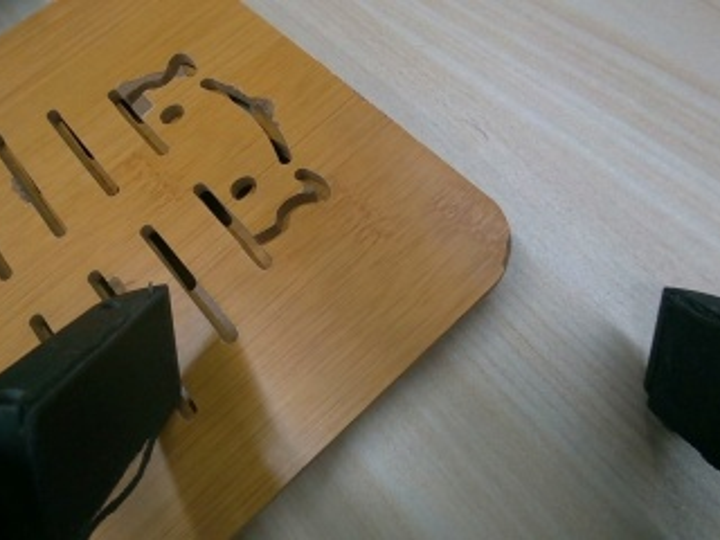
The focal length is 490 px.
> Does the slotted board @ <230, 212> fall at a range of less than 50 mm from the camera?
No
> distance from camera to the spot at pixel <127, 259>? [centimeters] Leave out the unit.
9.9
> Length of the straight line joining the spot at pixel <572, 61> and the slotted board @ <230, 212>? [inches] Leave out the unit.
3.8
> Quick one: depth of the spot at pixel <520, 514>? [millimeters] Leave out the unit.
91
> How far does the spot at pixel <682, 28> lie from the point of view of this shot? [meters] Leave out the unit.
0.126
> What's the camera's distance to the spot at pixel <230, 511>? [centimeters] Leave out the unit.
8.2
